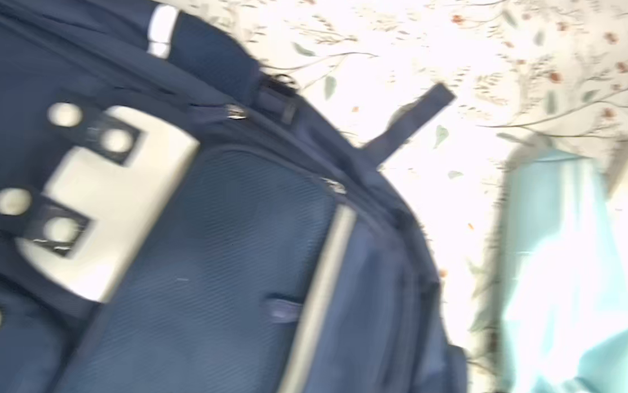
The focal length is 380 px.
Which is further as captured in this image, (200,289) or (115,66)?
(115,66)

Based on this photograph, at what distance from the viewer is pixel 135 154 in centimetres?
23.9

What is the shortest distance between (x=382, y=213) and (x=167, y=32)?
20.0 cm

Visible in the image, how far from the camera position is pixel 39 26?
25.7cm

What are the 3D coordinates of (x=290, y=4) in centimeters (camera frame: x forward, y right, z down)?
(38.2, -2.3, -18.0)

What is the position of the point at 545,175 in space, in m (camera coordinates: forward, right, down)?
(0.331, 0.209, -0.017)

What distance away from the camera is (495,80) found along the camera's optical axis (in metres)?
0.402

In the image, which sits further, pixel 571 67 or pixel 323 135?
pixel 571 67

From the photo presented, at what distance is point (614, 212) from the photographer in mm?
377

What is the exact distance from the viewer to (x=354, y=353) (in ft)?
0.739

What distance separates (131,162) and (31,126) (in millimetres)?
58

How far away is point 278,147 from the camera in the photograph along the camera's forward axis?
26.7cm

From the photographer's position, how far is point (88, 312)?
21.0 cm

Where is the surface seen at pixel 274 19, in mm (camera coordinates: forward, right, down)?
(374, -38, -162)

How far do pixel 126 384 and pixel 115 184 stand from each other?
105mm

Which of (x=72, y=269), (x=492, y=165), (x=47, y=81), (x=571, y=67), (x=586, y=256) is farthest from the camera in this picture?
(x=571, y=67)

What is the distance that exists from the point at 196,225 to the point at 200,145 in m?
0.050

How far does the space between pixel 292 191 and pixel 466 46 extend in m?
0.286

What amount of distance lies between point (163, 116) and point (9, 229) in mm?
102

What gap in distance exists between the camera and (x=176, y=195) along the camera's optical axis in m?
0.234

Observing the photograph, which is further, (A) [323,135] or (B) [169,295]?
(A) [323,135]

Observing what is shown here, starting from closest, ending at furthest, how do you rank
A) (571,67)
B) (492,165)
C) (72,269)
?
(72,269)
(492,165)
(571,67)

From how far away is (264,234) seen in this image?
23.6 centimetres
